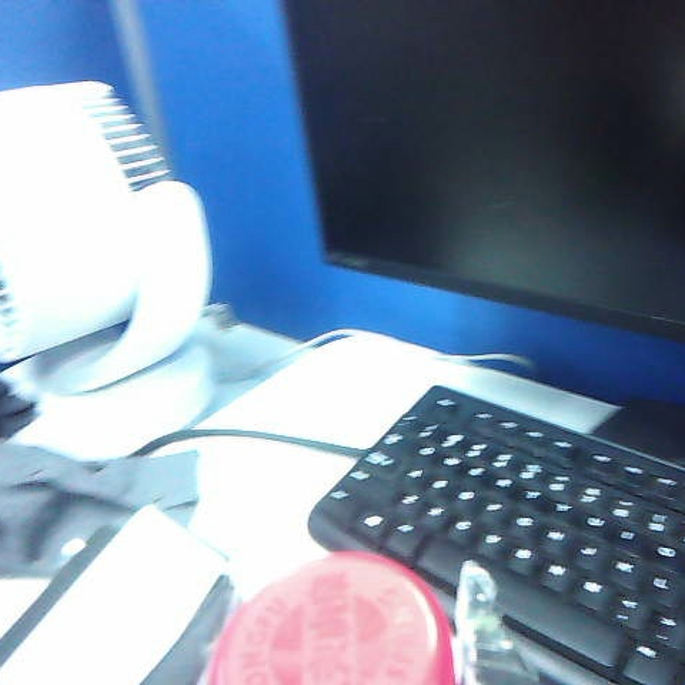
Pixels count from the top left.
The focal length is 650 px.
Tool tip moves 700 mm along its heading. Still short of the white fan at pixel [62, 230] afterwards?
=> No
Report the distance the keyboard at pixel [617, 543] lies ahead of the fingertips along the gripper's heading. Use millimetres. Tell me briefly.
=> That'd be 179 mm.
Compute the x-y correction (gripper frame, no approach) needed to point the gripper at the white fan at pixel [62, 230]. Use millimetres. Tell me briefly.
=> Shift 242 mm left and 91 mm down.
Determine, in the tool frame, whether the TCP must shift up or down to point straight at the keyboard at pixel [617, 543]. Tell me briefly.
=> Move down.
